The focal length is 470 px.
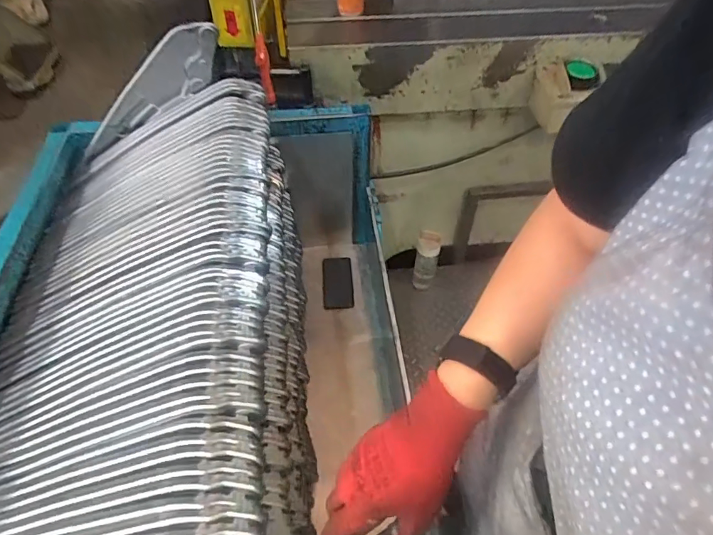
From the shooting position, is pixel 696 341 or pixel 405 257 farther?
pixel 405 257

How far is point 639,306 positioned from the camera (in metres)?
0.188

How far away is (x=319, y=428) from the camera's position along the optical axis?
36.80 inches

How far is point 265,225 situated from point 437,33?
2.660 feet

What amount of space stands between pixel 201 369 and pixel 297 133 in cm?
62.2

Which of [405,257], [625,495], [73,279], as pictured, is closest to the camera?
[625,495]

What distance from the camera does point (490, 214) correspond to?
4.910 ft

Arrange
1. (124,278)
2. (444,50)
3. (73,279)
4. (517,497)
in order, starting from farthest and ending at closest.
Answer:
(444,50)
(73,279)
(124,278)
(517,497)

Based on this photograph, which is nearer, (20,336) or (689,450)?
(689,450)

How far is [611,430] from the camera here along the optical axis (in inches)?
7.83

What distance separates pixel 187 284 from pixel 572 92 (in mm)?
940

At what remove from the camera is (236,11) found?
0.874 m

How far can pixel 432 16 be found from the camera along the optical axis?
1.126 metres

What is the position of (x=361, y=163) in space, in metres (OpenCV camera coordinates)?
(0.012, -0.244, 1.091)

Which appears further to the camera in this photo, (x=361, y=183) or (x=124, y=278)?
(x=361, y=183)

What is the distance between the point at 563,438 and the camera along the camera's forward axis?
9.09 inches

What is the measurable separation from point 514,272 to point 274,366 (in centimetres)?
38.4

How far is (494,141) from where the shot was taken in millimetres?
1266

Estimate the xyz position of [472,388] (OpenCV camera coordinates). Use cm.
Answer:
(9.1, 9.5, 36.6)

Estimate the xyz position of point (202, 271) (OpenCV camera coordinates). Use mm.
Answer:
(-192, 5, 582)

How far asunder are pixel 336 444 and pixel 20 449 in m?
0.546

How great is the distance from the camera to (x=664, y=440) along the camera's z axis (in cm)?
17.9

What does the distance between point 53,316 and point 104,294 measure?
108mm
